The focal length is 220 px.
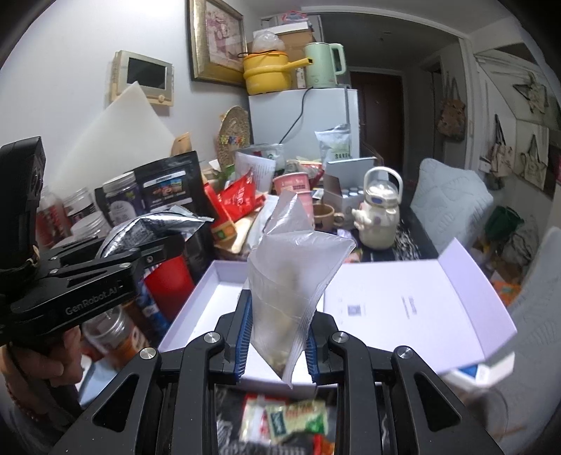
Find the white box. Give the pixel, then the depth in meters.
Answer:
(224, 280), 0.441 meters

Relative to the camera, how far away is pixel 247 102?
1.027 m

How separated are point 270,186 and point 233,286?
0.279 metres

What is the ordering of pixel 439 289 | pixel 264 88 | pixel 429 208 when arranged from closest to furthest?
pixel 439 289 → pixel 429 208 → pixel 264 88

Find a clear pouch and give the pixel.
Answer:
(294, 277)

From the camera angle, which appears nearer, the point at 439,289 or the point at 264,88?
the point at 439,289

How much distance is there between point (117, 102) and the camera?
1.078 feet

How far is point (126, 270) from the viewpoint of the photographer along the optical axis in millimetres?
92

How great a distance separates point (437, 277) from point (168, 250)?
38.2 cm

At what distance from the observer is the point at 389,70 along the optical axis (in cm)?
237.3

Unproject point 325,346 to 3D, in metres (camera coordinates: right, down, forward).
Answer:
(0.019, 0.042, 0.074)

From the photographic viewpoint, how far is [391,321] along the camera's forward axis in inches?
9.53

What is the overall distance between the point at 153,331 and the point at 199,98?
781 mm

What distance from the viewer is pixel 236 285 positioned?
43.2 cm

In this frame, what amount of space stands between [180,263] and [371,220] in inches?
15.77

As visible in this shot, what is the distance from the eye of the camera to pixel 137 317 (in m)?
0.292

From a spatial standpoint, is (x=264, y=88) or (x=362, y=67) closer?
(x=264, y=88)

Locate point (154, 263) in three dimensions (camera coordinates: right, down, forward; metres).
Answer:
(-0.085, 0.017, 0.133)

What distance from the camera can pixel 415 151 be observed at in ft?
8.941
